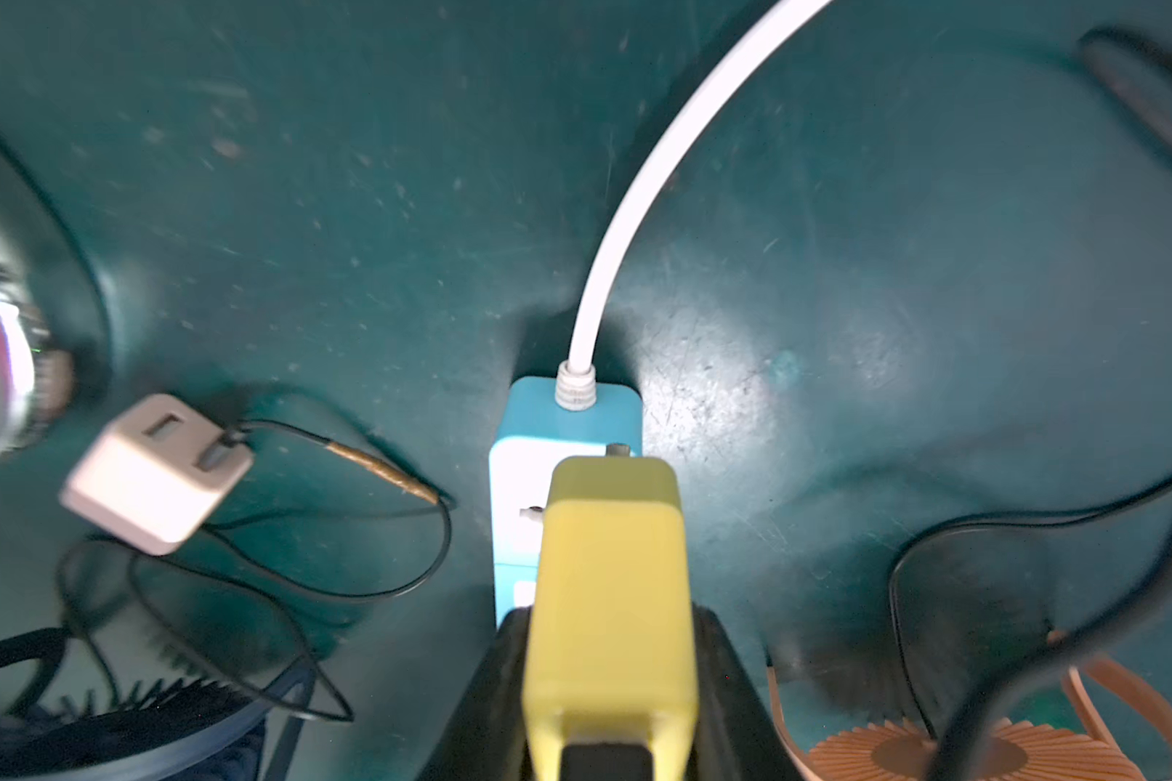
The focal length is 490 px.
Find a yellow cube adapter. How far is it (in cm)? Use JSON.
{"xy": [609, 657], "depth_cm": 7.1}
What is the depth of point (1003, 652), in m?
0.235
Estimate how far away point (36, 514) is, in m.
0.225
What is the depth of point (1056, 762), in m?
0.187
